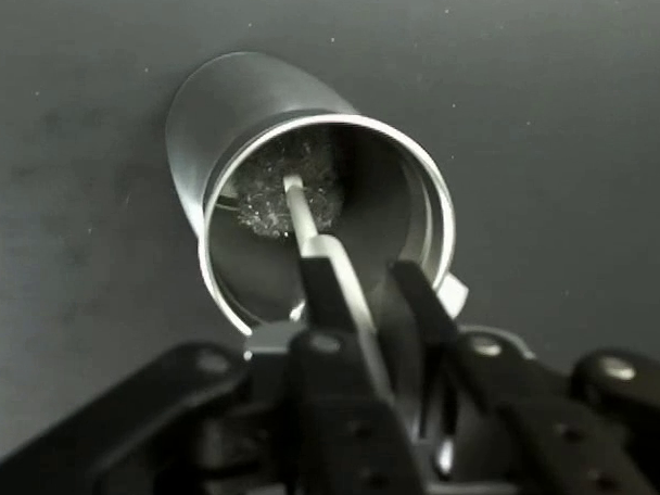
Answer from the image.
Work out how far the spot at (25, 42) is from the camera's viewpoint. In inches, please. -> about 17.3 inches
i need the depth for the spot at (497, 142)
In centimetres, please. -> about 51.7 centimetres
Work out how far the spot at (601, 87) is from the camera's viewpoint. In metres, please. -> about 0.520 metres
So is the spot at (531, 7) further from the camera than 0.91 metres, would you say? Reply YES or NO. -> NO
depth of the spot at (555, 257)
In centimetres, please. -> about 54.9 centimetres
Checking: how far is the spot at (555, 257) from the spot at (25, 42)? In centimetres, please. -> about 36.2 centimetres
